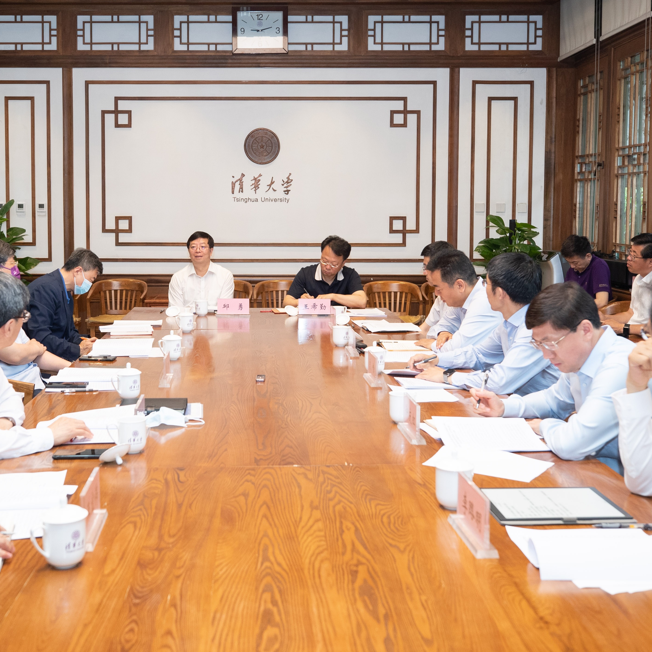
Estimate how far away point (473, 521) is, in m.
1.66
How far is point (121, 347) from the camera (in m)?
4.00
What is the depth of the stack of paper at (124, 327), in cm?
460.5
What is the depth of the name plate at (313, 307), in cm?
550.8
